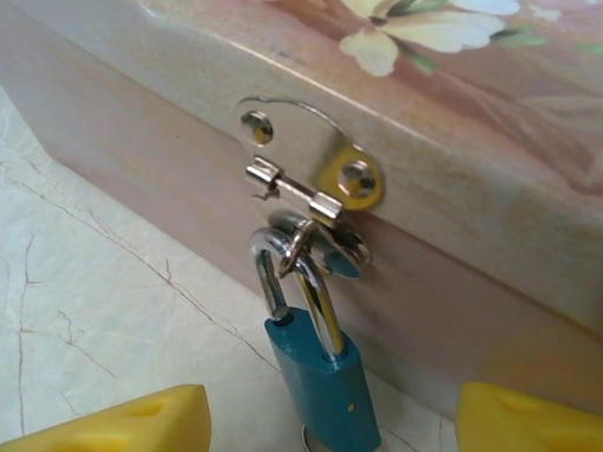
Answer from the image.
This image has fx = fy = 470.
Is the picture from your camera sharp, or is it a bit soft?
The picture is a bit soft and grainy, but the main objects are still clear.

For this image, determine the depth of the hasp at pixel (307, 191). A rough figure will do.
Maybe 7 centimeters.

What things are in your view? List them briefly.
Box, metal latch, padlock, gripper fingers, marbled surface

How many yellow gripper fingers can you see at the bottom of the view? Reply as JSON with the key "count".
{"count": 2}

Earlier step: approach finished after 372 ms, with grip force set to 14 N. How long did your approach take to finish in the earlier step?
372 ms

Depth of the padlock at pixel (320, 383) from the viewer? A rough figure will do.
Approximately 9 centimeters.

